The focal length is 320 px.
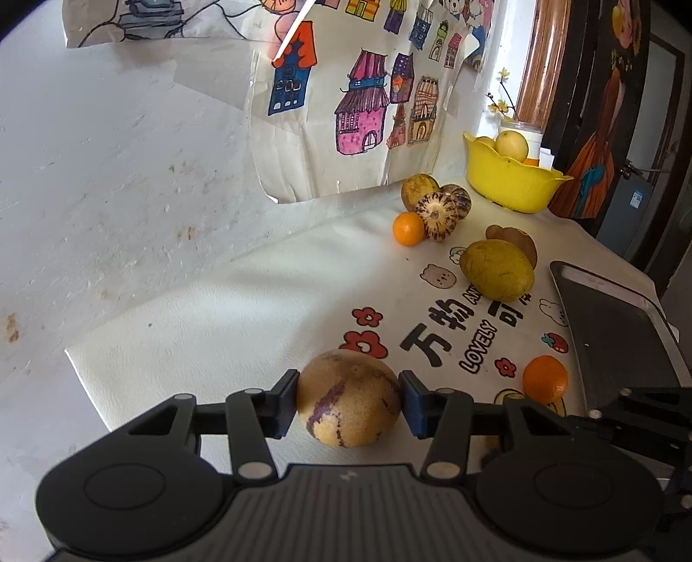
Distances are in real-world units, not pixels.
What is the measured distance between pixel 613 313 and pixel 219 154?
1.461 ft

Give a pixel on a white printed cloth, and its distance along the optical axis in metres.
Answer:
[242, 311], 0.208 metres

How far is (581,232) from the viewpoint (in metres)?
0.520

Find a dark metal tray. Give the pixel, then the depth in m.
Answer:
[614,329], 0.273 m

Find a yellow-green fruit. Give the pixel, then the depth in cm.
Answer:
(496, 269), 24.7 cm

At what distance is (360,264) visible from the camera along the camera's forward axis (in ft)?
0.919

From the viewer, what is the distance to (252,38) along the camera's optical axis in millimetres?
155

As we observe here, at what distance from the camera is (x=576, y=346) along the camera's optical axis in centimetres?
22.9

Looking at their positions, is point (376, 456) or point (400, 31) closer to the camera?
point (376, 456)

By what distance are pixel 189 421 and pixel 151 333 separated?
12.9cm

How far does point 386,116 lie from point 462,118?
0.922 ft

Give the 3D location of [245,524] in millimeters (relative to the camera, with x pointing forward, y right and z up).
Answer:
(44, -18, -39)

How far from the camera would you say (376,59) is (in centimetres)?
24.8

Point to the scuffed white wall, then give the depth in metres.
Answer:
(108,173), 0.137 metres

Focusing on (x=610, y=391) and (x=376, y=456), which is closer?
(x=376, y=456)

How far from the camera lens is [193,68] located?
5.54 inches

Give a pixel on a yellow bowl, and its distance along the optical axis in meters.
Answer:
[510, 184], 0.459 meters

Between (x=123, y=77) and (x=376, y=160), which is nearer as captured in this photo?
(x=123, y=77)

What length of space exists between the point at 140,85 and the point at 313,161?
6.33 inches

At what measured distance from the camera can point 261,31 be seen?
6.15 inches

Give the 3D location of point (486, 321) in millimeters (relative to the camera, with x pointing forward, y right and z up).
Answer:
(248, 114, -17)

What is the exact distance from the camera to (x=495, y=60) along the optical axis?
0.467 meters
